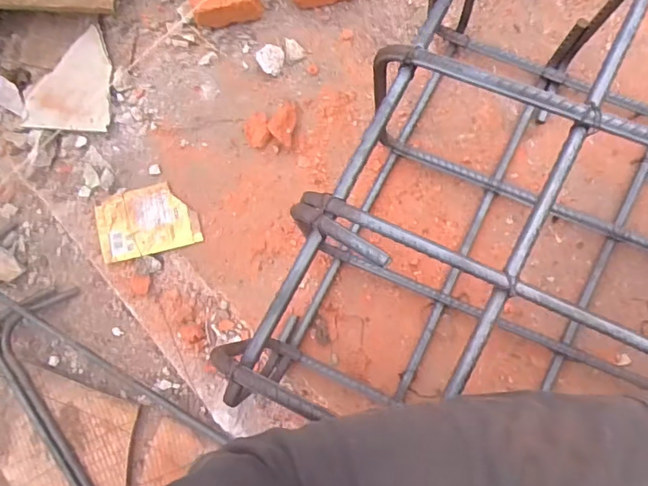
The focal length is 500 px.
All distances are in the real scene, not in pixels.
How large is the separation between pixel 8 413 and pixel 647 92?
71.9cm

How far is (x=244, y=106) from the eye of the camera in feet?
1.735

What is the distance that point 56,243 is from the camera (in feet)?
1.738

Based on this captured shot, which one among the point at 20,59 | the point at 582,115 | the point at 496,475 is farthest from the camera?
the point at 20,59

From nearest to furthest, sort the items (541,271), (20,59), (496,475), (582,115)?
1. (496,475)
2. (582,115)
3. (541,271)
4. (20,59)

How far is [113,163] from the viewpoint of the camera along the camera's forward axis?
536mm

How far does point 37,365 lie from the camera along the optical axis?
0.515 metres

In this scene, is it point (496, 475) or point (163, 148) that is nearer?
point (496, 475)

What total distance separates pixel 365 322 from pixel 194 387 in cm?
17.9

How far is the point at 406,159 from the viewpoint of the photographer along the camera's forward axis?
0.506 metres

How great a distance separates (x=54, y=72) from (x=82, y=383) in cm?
33.1

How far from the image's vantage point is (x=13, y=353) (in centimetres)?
51.6

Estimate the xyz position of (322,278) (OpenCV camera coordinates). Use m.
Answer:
(-0.002, 0.035, 0.507)

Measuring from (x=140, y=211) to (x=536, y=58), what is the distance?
443 mm

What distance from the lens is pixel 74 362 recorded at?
20.40 inches

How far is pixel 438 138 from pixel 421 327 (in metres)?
0.193

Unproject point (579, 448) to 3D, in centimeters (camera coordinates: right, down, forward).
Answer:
(10.9, 8.7, 21.4)

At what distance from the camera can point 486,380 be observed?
482mm

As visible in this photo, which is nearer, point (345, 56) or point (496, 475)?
point (496, 475)

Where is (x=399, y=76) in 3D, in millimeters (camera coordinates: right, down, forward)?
(50, -110, 333)

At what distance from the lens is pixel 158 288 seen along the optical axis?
520 millimetres

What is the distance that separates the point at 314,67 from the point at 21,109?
31.9cm
